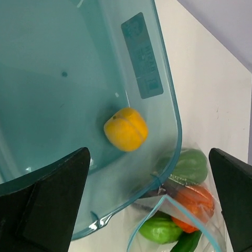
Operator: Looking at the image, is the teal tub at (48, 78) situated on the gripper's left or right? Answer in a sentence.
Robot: Relative to the end effector, the teal tub at (48, 78) falls on the left.
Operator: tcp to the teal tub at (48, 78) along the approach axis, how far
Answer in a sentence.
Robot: For the fingertips to be even with the teal tub at (48, 78), the arm must advance 0.143 m.
